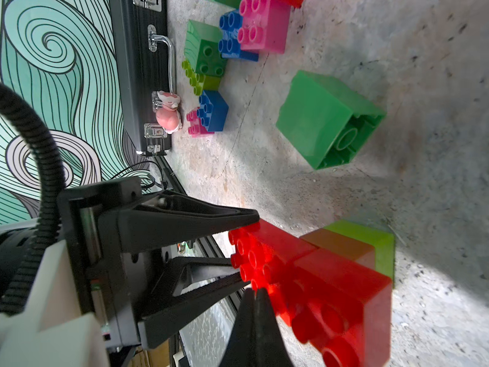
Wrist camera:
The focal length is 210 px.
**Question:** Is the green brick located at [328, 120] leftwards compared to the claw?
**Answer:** no

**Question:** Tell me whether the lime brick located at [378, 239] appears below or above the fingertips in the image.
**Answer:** above

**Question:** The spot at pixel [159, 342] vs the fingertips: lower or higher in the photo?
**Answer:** lower

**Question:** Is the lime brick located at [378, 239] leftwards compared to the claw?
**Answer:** no

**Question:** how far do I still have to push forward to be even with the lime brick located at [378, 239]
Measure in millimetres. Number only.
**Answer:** 20

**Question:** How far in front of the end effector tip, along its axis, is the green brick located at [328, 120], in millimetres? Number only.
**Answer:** 35

